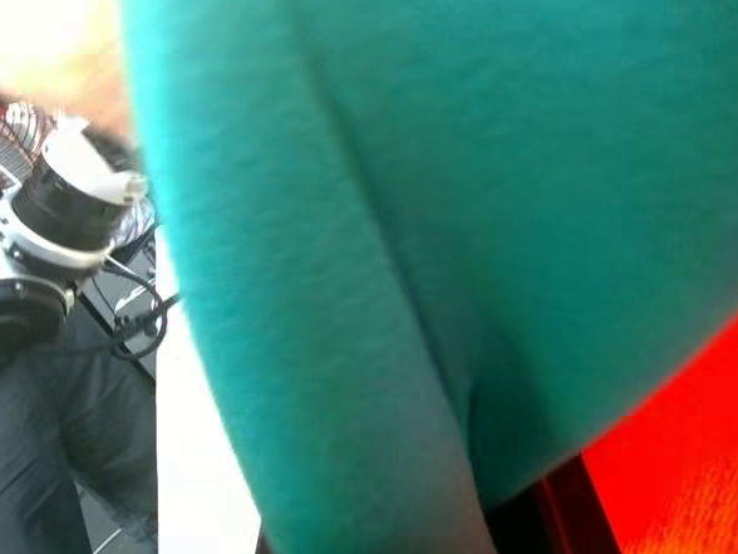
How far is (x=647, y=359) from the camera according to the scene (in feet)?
0.214

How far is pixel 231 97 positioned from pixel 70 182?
0.253 m

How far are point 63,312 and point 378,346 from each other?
0.308 metres

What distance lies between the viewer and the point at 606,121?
0.056 metres

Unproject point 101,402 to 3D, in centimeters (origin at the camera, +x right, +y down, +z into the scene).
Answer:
(-38.4, 18.0, 70.9)

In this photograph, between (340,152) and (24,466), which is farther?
(24,466)

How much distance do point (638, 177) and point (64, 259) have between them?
31.1 cm

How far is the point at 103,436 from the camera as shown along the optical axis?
0.732 m

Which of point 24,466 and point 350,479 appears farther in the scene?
point 24,466

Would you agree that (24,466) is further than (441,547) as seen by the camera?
Yes

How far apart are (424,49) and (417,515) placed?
0.052 meters

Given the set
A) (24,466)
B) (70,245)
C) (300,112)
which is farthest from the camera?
(24,466)

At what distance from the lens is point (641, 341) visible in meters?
0.064

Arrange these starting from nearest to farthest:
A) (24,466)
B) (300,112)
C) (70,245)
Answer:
(300,112) → (70,245) → (24,466)

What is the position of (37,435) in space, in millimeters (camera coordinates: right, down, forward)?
(-414, 198, 615)

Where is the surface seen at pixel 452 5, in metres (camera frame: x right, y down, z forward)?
(0.009, -0.029, 0.052)

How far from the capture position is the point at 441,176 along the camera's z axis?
5.8 centimetres

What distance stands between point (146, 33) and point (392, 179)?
31 mm

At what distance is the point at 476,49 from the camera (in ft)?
0.176

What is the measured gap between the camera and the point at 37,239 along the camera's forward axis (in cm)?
27.5

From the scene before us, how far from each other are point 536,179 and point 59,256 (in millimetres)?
302

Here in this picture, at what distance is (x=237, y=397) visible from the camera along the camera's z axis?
0.057 metres

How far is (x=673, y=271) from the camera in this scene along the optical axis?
62 mm
